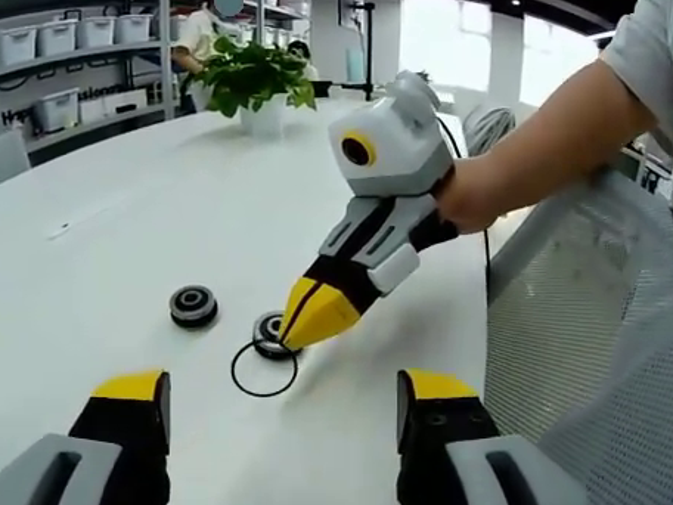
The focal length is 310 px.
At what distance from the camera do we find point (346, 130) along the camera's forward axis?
19.9 cm

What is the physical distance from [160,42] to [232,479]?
8.927 feet

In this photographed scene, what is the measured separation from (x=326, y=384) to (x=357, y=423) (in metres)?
0.040

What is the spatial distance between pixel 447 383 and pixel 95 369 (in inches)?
10.19

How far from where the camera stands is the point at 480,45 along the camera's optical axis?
13.502ft

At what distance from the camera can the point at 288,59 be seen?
760 mm

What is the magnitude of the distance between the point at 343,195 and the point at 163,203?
0.984 ft

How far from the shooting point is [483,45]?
13.446 ft

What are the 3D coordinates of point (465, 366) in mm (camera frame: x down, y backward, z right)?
(99, -242, 113)

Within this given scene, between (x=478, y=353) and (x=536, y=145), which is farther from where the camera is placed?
(x=478, y=353)

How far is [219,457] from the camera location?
161mm

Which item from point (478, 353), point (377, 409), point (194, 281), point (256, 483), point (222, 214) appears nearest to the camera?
point (256, 483)

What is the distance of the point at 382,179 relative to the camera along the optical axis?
20.9cm

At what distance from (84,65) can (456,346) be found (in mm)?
3039

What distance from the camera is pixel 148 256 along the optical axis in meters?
0.327

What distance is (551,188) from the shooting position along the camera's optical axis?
23.4cm

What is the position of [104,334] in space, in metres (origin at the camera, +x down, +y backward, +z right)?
(0.081, -0.222, -0.210)

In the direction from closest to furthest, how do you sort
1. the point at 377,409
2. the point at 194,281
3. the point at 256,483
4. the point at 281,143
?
the point at 256,483, the point at 377,409, the point at 194,281, the point at 281,143

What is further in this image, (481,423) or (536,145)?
(536,145)

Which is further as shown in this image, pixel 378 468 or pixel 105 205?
pixel 105 205

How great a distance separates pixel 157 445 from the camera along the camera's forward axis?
2.59 inches

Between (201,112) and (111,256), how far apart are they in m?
1.286

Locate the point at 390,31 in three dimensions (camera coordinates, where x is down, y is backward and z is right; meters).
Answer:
(-3.853, -4.481, 1.089)
